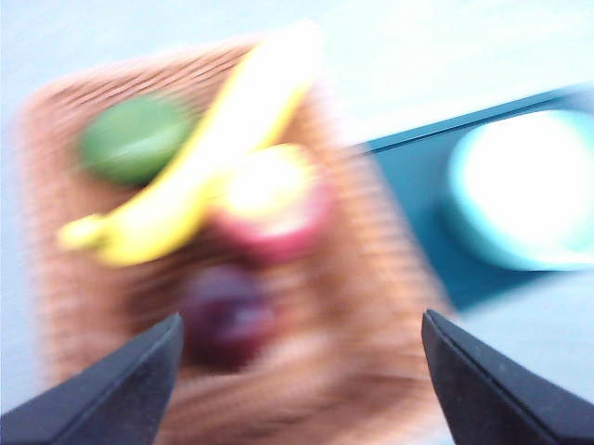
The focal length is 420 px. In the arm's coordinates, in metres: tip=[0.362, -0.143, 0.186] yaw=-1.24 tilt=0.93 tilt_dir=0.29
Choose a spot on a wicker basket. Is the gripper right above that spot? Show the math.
Wicker basket: pixel (341, 379)
Going straight down, the gripper lands at: (295, 413)
Error right in the picture ≈ 0.029 m
Error up in the picture ≈ 0.020 m
Picture right, in the arm's axes = (cos(yaw), sin(yaw)) = (cos(-1.24), sin(-1.24)) = (0.325, -0.946)
Picture up, in the arm's axes = (-sin(yaw), cos(yaw)) = (0.946, 0.325)
Move = error right × picture right + error up × picture up = 0.029 × (0.325, -0.946) + 0.020 × (0.946, 0.325) = (0.028, -0.021) m
Goal = tip + move = (0.362, -0.143) + (0.028, -0.021) = (0.390, -0.164) m
Distance to move = √(0.028² + (-0.021)²) = 0.035 m
Lined up (within 0.02 m)? 0.035 ≥ 0.02, so no
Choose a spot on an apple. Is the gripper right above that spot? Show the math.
Apple: pixel (273, 204)
Going straight down, the gripper lands at: (295, 413)
Error right in the picture ≈ -0.014 m
Error up in the picture ≈ 0.100 m
Picture right, in the arm's axes = (cos(yaw), sin(yaw)) = (cos(-1.24), sin(-1.24)) = (0.325, -0.946)
Picture up, in the arm's axes = (-sin(yaw), cos(yaw)) = (0.946, 0.325)
Move = error right × picture right + error up × picture up = -0.014 × (0.325, -0.946) + 0.100 × (0.946, 0.325) = (0.090, 0.046) m
Goal = tip + move = (0.362, -0.143) + (0.090, 0.046) = (0.452, -0.097) m
Distance to move = √(0.090² + 0.046²) = 0.101 m
Lined up (within 0.02 m)? 0.101 ≥ 0.02, so no
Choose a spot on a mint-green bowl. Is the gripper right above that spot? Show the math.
Mint-green bowl: pixel (521, 199)
Going straight down, the gripper lands at: (295, 413)
Error right in the picture ≈ 0.174 m
Error up in the picture ≈ 0.150 m
Picture right, in the arm's axes = (cos(yaw), sin(yaw)) = (cos(-1.24), sin(-1.24)) = (0.325, -0.946)
Picture up, in the arm's axes = (-sin(yaw), cos(yaw)) = (0.946, 0.325)
Move = error right × picture right + error up × picture up = 0.174 × (0.325, -0.946) + 0.150 × (0.946, 0.325) = (0.198, -0.116) m
Goal = tip + move = (0.362, -0.143) + (0.198, -0.116) = (0.560, -0.259) m
Distance to move = √(0.198² + (-0.116)²) = 0.229 m
Lined up (within 0.02 m)? 0.229 ≥ 0.02, so no
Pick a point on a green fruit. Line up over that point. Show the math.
Green fruit: pixel (131, 141)
Going straight down, the gripper lands at: (295, 413)
Error right in the picture ≈ -0.108 m
Error up in the picture ≈ 0.153 m
Picture right, in the arm's axes = (cos(yaw), sin(yaw)) = (cos(-1.24), sin(-1.24)) = (0.325, -0.946)
Picture up, in the arm's axes = (-sin(yaw), cos(yaw)) = (0.946, 0.325)
Move = error right × picture right + error up × picture up = -0.108 × (0.325, -0.946) + 0.153 × (0.946, 0.325) = (0.110, 0.152) m
Goal = tip + move = (0.362, -0.143) + (0.110, 0.152) = (0.472, 0.009) m
Distance to move = √(0.110² + 0.152²) = 0.188 m
Lined up to begin with (within 0.02 m)? 0.188 ≥ 0.02, so no
